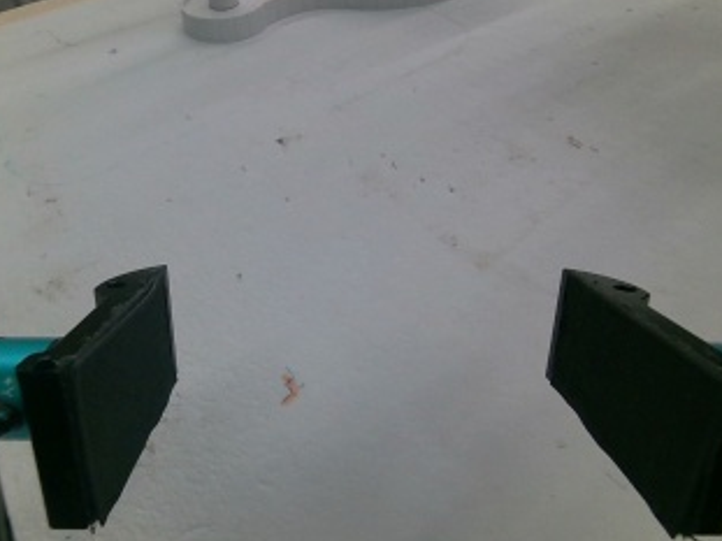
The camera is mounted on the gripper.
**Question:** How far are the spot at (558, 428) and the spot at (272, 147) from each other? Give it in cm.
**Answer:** 18.4

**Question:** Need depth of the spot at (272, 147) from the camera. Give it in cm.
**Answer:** 26.0

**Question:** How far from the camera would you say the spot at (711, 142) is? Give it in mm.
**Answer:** 272

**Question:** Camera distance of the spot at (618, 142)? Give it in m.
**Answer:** 0.271

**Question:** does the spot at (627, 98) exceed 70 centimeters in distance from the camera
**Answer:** no

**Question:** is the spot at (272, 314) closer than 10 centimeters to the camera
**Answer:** no

